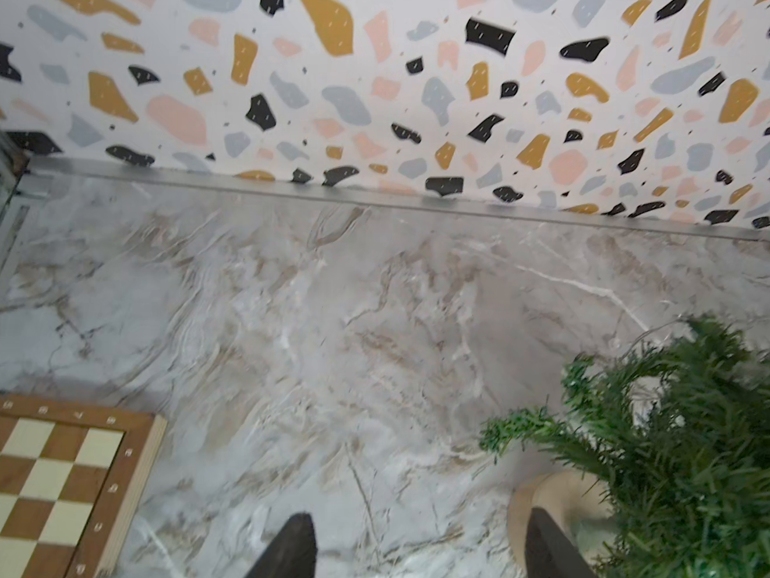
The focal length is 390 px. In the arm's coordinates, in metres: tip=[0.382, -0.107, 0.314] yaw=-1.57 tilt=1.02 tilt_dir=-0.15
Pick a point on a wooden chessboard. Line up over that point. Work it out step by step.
Wooden chessboard: pixel (8, 557)
Where the gripper would land: (346, 551)
Offset right in the image: about -0.237 m
Offset up in the image: about -0.003 m
Image right, in the arm's axes = (cos(yaw), sin(yaw)) = (cos(-1.57), sin(-1.57)) = (0.001, -1.000)
Image up, in the arm's axes = (-sin(yaw), cos(yaw)) = (1.000, 0.001)
Move = offset right * image right + offset up * image up = -0.237 * (0.001, -1.000) + (-0.003) * (1.000, 0.001) = (-0.003, 0.237) m
Goal = tip + move = (0.382, -0.107) + (-0.003, 0.237) = (0.379, 0.130) m
Length of the move = sqrt((-0.003)^2 + 0.237^2) = 0.237 m
Lined up before the move (within 0.02 m)? 0.237 >= 0.02, so no
